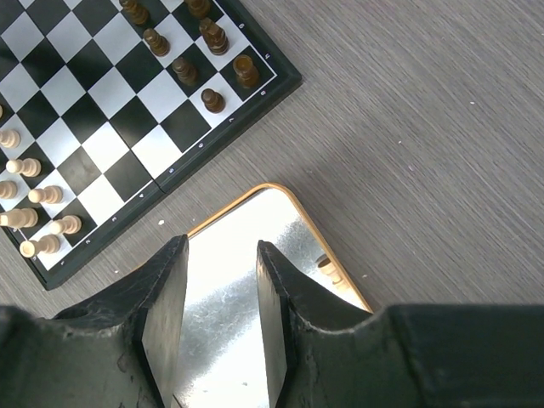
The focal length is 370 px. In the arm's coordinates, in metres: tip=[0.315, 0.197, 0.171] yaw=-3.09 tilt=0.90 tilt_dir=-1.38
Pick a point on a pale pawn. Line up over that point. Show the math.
Pale pawn: at (46, 246)
Spot straight below the gripper: (255, 226)
Gap right in the image ~ -0.176 m
Gap up in the image ~ -0.018 m
Image right, in the arm's axes = (cos(yaw), sin(yaw)) = (cos(-3.09), sin(-3.09)) = (-0.999, -0.052)
Image up, in the arm's axes = (-sin(yaw), cos(yaw)) = (0.052, -0.999)
Move = gap right * image right + gap up * image up = -0.176 * (-0.999, -0.052) + (-0.018) * (0.052, -0.999) = (0.175, 0.027) m
New position = tip + move = (0.315, 0.197) + (0.175, 0.027) = (0.490, 0.224) m
Length of the move = sqrt(0.175**2 + 0.027**2) = 0.177 m
Lined up already (within 0.02 m)? 0.177 >= 0.02, so no
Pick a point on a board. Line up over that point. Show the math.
Board: at (118, 129)
Spot straight below the gripper: (255, 226)
Gap right in the image ~ -0.114 m
Gap up in the image ~ 0.080 m
Image right, in the arm's axes = (cos(yaw), sin(yaw)) = (cos(-3.09), sin(-3.09)) = (-0.999, -0.052)
Image up, in the arm's axes = (-sin(yaw), cos(yaw)) = (0.052, -0.999)
Move = gap right * image right + gap up * image up = -0.114 * (-0.999, -0.052) + 0.080 * (0.052, -0.999) = (0.118, -0.074) m
New position = tip + move = (0.315, 0.197) + (0.118, -0.074) = (0.433, 0.123) m
Length of the move = sqrt(0.118**2 + (-0.074)**2) = 0.139 m
Lined up already (within 0.02 m)? 0.139 >= 0.02, so no
